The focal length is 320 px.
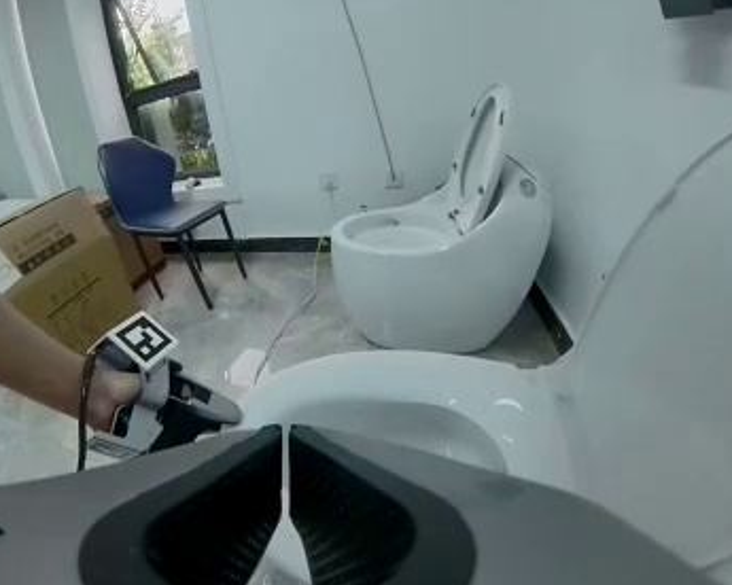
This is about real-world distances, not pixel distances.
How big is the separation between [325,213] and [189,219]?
758 millimetres

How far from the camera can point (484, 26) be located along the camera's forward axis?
47.42 inches

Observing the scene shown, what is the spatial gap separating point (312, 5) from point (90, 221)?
4.699ft

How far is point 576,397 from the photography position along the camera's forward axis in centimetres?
44.2

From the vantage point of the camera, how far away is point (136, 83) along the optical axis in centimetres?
167.8

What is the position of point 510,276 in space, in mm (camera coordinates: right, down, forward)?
(415, -43, 928)

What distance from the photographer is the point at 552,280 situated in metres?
1.23

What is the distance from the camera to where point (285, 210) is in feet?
5.87

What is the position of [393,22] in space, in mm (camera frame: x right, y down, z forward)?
(183, -1217, 1232)

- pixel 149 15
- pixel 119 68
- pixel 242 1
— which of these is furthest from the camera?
pixel 119 68

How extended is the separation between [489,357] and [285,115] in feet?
4.77

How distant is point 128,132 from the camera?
178.7 centimetres

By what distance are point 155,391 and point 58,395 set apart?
106mm

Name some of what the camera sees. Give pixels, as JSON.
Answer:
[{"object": "bowl", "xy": [389, 401]}]

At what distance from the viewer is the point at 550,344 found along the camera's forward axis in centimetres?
118.2

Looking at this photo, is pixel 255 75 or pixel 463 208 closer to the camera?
pixel 463 208

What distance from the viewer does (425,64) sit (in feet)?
4.36

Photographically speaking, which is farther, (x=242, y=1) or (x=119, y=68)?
(x=119, y=68)
